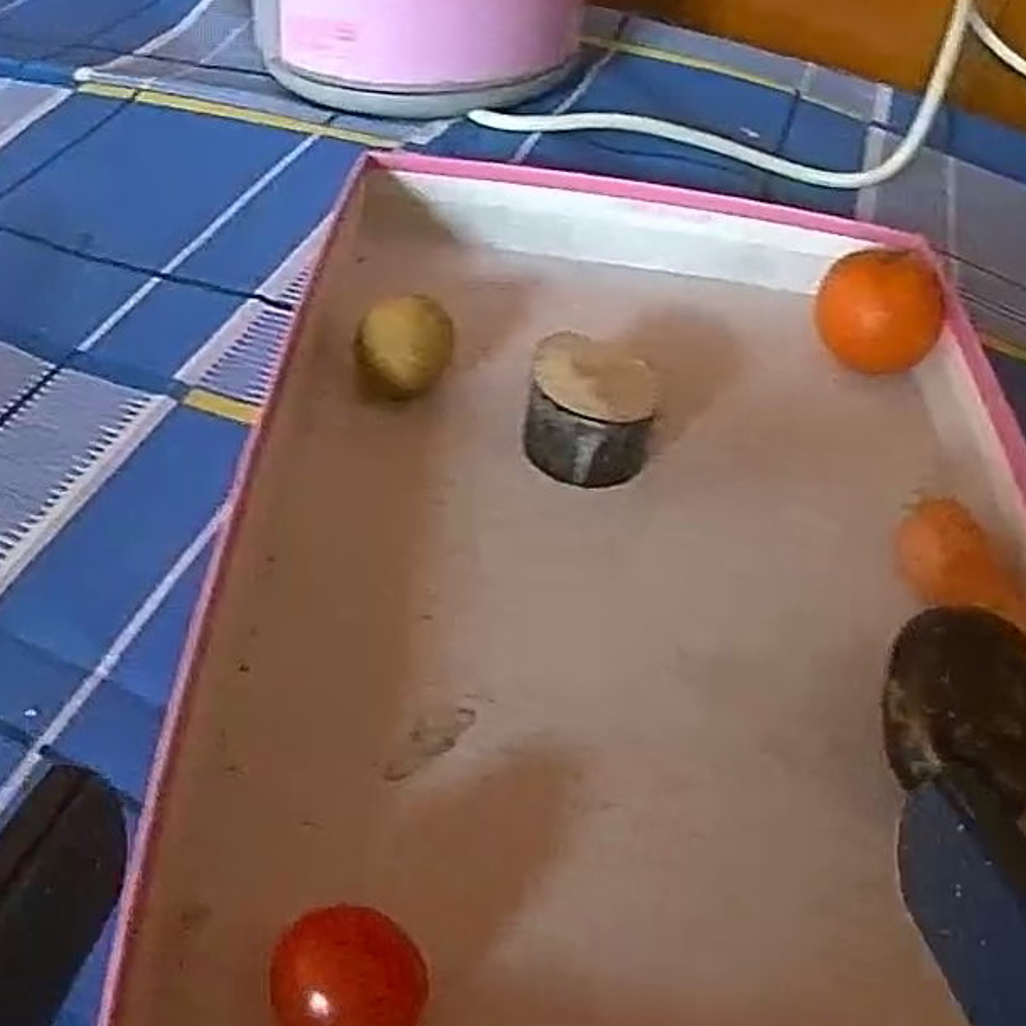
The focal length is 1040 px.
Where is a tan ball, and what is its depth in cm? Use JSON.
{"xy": [405, 346], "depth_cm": 26.0}
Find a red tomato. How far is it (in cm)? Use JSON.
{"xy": [351, 981], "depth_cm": 14.4}
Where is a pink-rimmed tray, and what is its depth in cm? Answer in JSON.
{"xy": [250, 523], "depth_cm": 21.1}
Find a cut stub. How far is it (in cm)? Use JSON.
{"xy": [590, 408], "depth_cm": 24.2}
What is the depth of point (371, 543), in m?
0.236
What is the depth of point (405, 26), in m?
0.373
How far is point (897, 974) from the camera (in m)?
0.172
